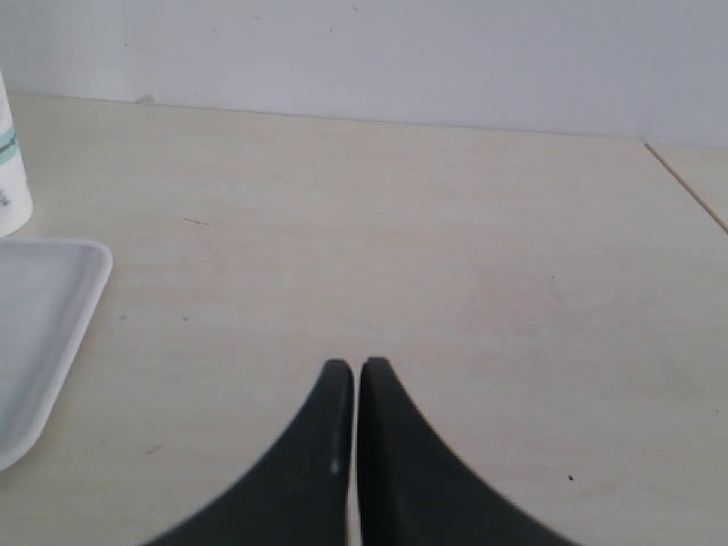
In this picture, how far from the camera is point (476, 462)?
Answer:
about 0.301 metres
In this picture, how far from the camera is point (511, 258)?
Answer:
about 0.463 metres
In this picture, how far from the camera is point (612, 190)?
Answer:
about 0.578 metres
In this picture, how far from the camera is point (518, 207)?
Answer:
about 0.534 metres
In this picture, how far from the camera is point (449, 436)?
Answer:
about 0.313 metres
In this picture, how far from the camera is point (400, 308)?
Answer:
about 0.399 metres
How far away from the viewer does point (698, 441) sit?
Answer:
about 0.324 metres
